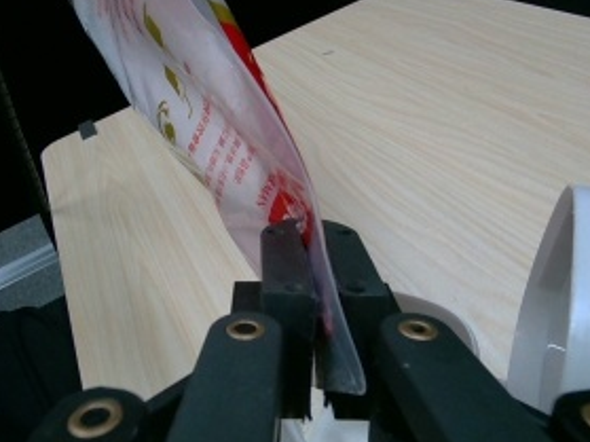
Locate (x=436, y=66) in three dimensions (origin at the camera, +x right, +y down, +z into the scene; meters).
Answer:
(0.152, -0.166, 0.507)

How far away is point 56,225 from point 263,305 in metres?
0.440

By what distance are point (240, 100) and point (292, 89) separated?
441mm

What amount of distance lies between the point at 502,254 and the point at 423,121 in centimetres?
17.2

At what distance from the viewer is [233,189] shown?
15.7cm

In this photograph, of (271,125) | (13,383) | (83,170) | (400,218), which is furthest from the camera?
(83,170)

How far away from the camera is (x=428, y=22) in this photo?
0.586m

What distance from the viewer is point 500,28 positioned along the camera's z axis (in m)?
0.535

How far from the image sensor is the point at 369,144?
0.434 metres

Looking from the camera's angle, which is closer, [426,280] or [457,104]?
[426,280]

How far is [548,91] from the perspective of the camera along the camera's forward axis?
434mm

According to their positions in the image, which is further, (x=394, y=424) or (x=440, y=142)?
(x=440, y=142)

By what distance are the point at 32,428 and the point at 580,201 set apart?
433 mm

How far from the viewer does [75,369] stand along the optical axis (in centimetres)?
41.1

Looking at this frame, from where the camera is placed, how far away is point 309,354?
3.14 inches

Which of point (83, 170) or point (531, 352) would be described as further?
point (83, 170)

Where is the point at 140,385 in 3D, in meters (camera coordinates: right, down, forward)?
(-0.104, 0.111, 0.300)

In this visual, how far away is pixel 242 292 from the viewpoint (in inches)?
3.70

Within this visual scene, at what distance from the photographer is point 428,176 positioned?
386mm

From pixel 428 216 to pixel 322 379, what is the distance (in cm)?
29.1

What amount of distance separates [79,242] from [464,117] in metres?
0.377

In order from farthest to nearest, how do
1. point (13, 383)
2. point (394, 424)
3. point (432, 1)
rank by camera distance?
1. point (432, 1)
2. point (13, 383)
3. point (394, 424)

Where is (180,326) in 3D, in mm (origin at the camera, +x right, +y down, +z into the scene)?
(-83, 77, 328)
